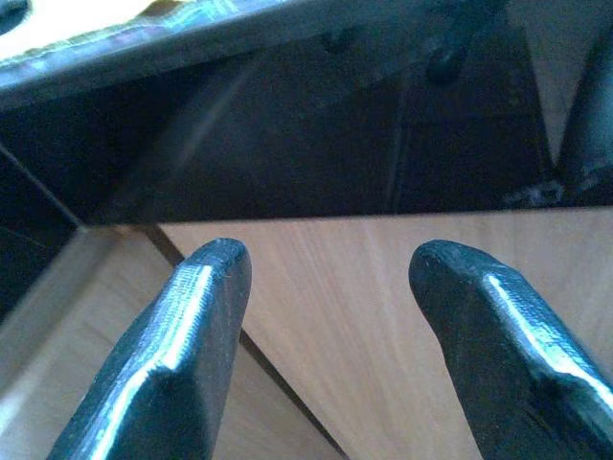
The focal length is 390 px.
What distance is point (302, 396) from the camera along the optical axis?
54.5cm

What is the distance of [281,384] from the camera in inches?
19.75

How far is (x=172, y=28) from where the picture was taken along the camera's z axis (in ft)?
0.489

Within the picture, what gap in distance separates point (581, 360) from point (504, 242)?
0.520ft

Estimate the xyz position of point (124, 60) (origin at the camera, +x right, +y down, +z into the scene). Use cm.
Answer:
(-7.5, -6.8, 16.0)

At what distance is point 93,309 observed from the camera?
262mm

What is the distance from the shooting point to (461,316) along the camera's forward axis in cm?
7.6

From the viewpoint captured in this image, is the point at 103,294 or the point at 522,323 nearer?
the point at 522,323

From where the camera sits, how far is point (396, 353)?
35.8 cm

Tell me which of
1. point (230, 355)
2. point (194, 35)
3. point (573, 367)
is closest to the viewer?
point (573, 367)

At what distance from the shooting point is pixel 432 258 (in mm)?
90

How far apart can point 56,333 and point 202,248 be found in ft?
0.698

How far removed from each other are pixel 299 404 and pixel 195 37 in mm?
524

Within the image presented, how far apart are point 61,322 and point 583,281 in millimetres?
309

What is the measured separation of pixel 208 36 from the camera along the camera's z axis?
143 millimetres

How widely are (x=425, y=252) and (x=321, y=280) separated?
7.84 inches

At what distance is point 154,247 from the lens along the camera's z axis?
1.002ft

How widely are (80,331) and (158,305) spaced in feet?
0.760

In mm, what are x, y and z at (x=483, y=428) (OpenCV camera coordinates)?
(32, 37, 70)

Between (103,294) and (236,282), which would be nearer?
(236,282)

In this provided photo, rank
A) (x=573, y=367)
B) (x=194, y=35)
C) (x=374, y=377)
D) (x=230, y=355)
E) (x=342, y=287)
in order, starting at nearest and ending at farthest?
(x=573, y=367) < (x=230, y=355) < (x=194, y=35) < (x=342, y=287) < (x=374, y=377)

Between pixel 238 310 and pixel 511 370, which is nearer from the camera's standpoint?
pixel 511 370

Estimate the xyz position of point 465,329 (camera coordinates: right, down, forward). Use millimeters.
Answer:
(30, 20, 74)
